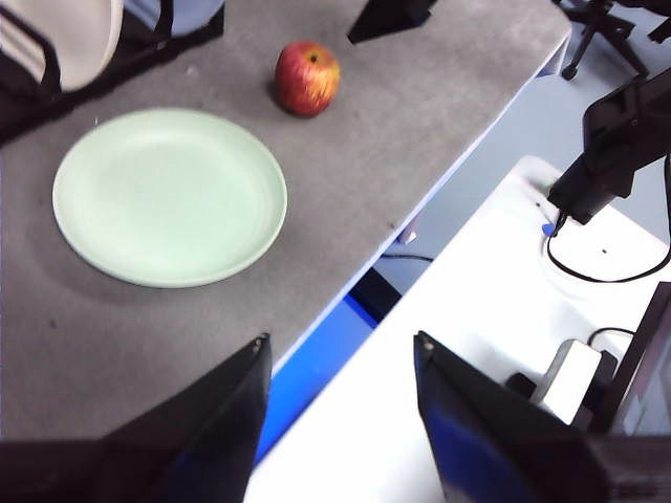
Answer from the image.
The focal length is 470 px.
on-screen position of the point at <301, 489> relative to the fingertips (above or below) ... below
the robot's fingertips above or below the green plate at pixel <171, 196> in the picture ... below
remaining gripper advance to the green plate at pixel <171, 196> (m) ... 0.329
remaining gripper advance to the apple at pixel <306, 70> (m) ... 0.437
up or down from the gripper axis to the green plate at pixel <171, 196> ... down
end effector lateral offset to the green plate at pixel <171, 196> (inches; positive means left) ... 6.4
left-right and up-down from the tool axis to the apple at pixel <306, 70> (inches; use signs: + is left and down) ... [1.6, -3.0]
